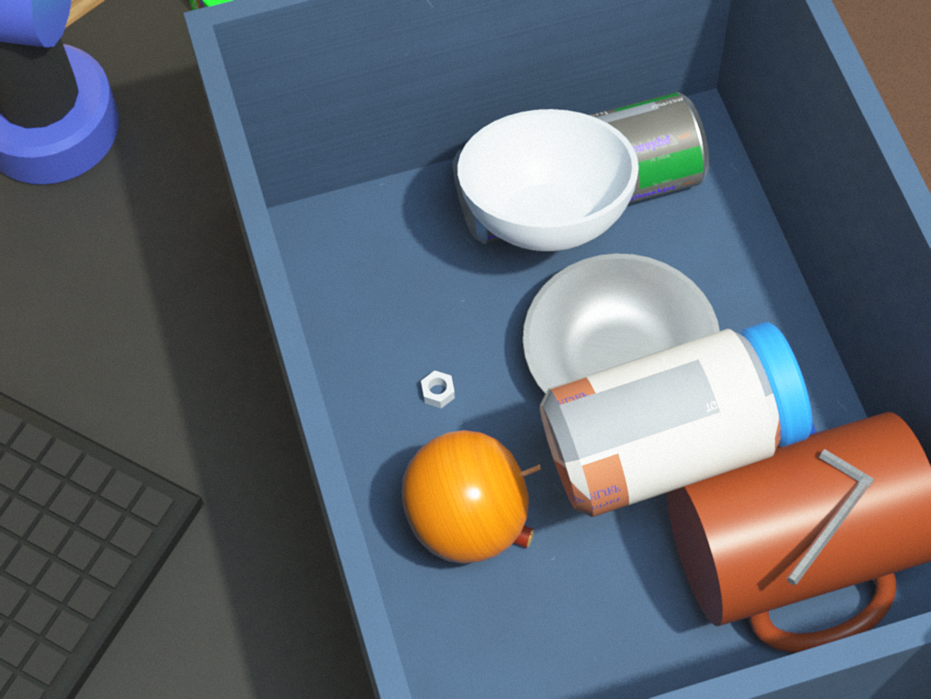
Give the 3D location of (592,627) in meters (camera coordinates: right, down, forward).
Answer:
(0.063, 0.139, 0.879)

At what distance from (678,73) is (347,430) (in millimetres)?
281

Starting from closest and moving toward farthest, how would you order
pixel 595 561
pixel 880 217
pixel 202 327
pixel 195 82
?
1. pixel 880 217
2. pixel 595 561
3. pixel 202 327
4. pixel 195 82

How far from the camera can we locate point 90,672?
87.5cm

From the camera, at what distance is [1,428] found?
3.033 ft

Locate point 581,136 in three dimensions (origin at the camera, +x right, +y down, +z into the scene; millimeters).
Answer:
(62, -113, 936)

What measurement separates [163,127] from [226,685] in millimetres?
341

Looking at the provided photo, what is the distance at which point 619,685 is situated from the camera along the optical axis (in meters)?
0.865

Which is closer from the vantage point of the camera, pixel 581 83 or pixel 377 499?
pixel 377 499

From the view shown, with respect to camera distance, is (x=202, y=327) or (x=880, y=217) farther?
(x=202, y=327)

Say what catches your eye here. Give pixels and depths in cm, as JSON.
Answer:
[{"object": "bowl", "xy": [610, 316], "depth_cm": 95.7}, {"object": "jar", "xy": [675, 417], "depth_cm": 78.4}]

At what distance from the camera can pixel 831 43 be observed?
83.7 cm

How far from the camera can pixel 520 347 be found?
95.4 centimetres

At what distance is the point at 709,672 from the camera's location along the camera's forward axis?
867mm

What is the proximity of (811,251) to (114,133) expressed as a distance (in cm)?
40.3

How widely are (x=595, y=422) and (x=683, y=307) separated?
0.587ft

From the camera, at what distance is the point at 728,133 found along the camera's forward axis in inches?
40.01

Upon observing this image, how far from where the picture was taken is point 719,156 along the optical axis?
1009mm
